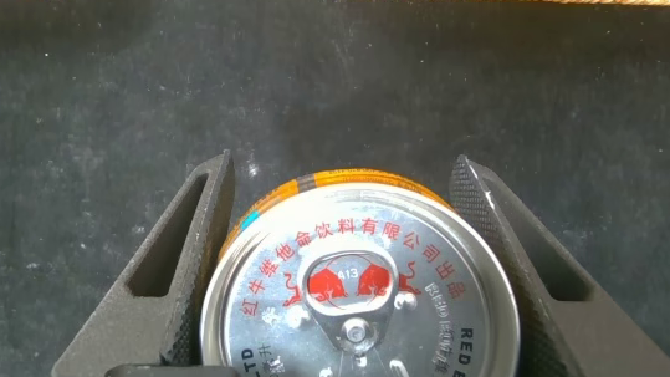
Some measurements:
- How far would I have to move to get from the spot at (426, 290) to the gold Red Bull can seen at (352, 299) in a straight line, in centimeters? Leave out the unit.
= 1.5
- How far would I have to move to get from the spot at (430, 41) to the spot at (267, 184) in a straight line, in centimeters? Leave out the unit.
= 8.5
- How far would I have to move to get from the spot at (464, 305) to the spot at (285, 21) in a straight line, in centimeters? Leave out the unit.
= 12.5
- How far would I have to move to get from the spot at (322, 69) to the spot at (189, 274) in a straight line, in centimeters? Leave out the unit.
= 10.2
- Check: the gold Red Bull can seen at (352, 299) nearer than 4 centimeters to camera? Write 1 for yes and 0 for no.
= 0
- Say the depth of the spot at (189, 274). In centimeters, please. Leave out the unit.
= 8.6
